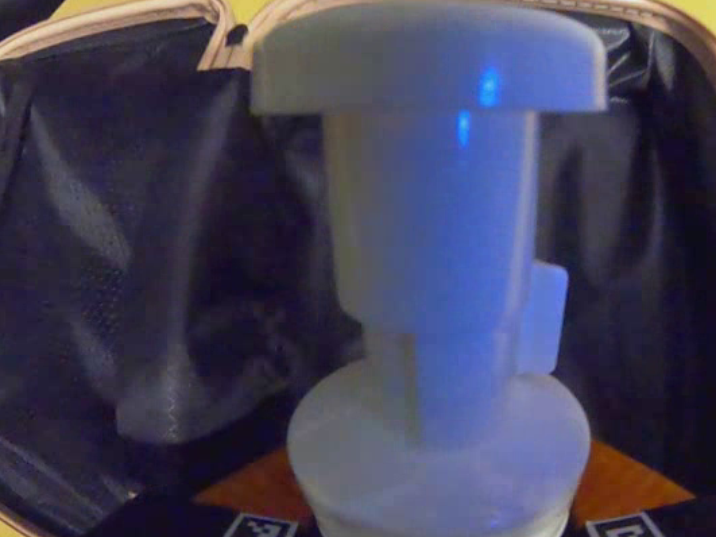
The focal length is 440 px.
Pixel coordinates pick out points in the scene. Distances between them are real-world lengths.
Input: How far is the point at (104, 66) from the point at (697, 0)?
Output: Around 46.0 cm
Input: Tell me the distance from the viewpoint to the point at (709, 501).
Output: Around 5.6 cm
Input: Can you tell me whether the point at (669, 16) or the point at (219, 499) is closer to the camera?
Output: The point at (219, 499)
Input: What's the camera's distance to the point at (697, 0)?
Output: Around 21.9 cm
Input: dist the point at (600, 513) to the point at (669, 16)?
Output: Around 24.1 cm
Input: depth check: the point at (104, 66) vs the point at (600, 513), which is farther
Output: The point at (104, 66)
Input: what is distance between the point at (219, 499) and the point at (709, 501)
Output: Around 11.2 cm
